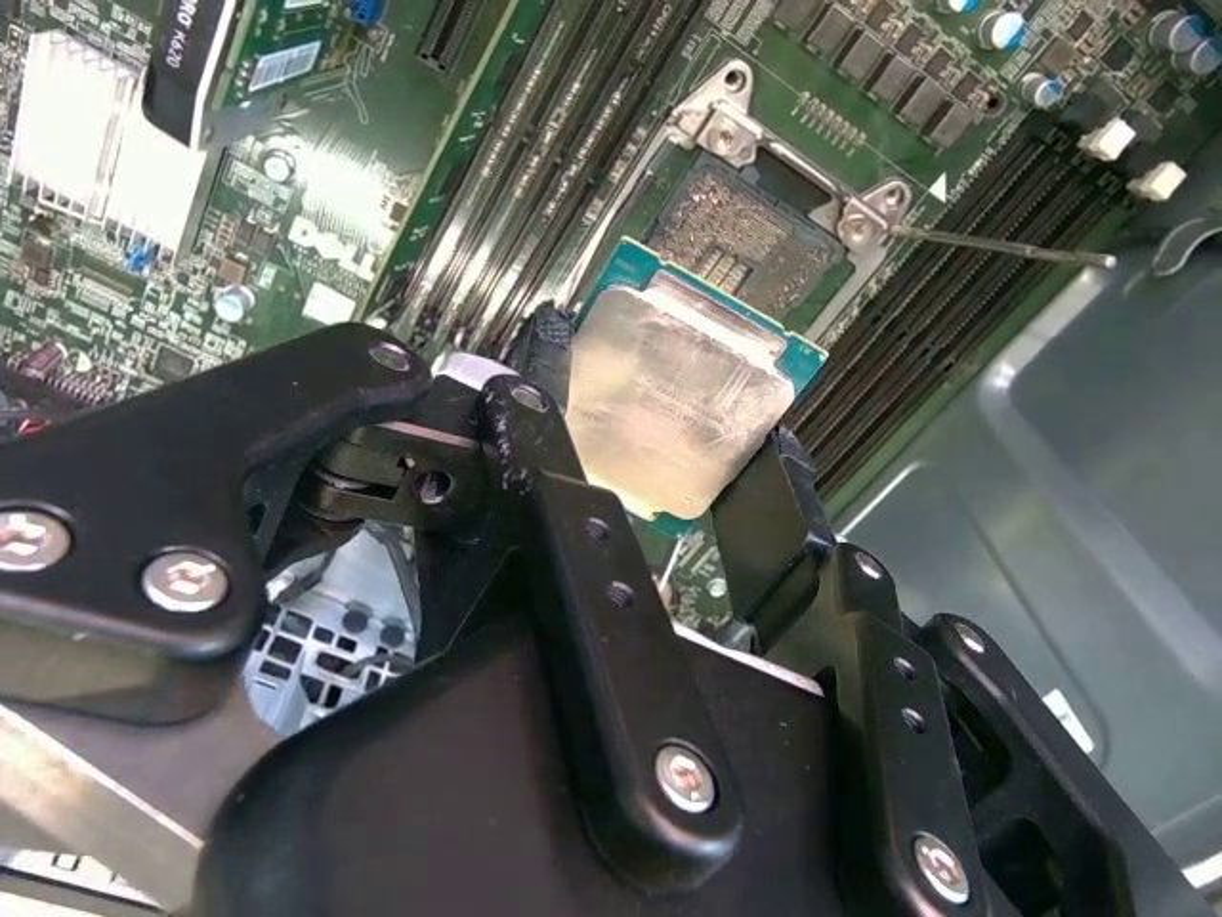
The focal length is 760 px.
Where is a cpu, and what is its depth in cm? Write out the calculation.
Position in the image: (678, 402)
Edge pixels: (571, 340), (758, 448)
Apparent span = √((758 − 571)² + (448 − 340)²) = 216 px
True span ≈ 4.2 cm
Depth = focal length × true span / apparent span = 760 × 4.2 / 216 = 14.8 cm
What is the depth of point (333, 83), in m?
0.20
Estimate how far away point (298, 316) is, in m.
0.23
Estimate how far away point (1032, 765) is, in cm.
9.3
